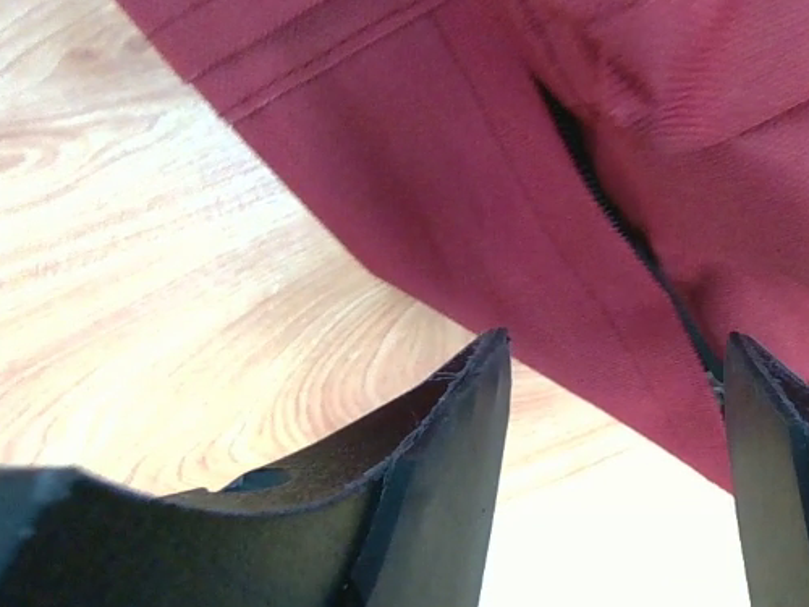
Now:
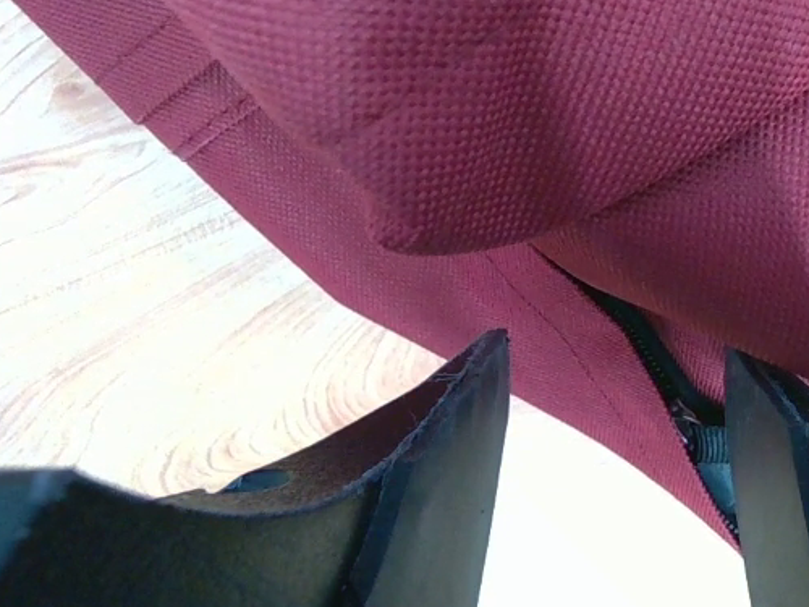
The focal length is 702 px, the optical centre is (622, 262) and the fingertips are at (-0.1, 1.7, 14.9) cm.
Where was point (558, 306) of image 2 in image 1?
[604, 279]
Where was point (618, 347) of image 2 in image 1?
[661, 316]
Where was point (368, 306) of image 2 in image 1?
[406, 279]
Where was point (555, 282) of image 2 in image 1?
[610, 250]
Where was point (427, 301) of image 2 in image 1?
[467, 276]
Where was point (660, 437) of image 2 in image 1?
[694, 413]
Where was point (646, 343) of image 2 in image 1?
[689, 314]
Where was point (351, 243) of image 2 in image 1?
[396, 215]
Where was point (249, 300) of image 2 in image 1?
[250, 290]
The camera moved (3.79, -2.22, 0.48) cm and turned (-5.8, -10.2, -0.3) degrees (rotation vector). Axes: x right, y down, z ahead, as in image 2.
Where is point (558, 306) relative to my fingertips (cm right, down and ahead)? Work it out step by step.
Match in image 1: (604, 279)
Lens distortion: small
Corrected for the turn = (604, 279) rotated by (5.8, 10.2, 0.3) degrees = (730, 208)
Shift in x = 730 - 558 = 172 px
Pixels from centre = 730 - 622 = 108 px
Depth = (focal length * move right - pixels from centre * move ahead) / shift = (702 * 3.79 - 108 * 0.48) / 172 = (2660.58 - 51.84) / 172 = 2608.74 / 172 = 15.2 cm
Right of the camera = (x - centre x) * depth / focal length = (558 - 622) * 15.2 / 702 = -1.4 cm
Down from the camera = (y - centre y) * depth / focal length = (306 - 262) * 15.2 / 702 = 1.0 cm
From the fingertips = (right, down, depth) - fingertips = (-1.4, 1.0, 15.2) - (-0.1, 1.7, 14.9) = (-1.3, -0.7, 0.3) cm
Would the fingertips close on that exact spot? maybe
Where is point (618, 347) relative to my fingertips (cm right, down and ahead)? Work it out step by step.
Match in image 1: (661, 316)
Lens distortion: small
Corrected for the turn = (661, 316) rotated by (5.8, 10.2, 0.3) degrees = (789, 246)
Shift in x = 789 - 618 = 171 px
Pixels from centre = 789 - 622 = 167 px
Depth = (focal length * move right - pixels from centre * move ahead) / shift = (702 * 3.79 - 167 * 0.48) / 171 = (2660.58 - 80.16) / 171 = 2580.42 / 171 = 15.1 cm
Right of the camera = (x - centre x) * depth / focal length = (618 - 622) * 15.1 / 702 = -0.1 cm
Down from the camera = (y - centre y) * depth / focal length = (347 - 262) * 15.1 / 702 = 1.8 cm
From the fingertips = (right, down, depth) - fingertips = (-0.1, 1.8, 15.1) - (-0.1, 1.7, 14.9) = (0.0, 0.1, 0.2) cm
Would the fingertips close on that exact spot? yes
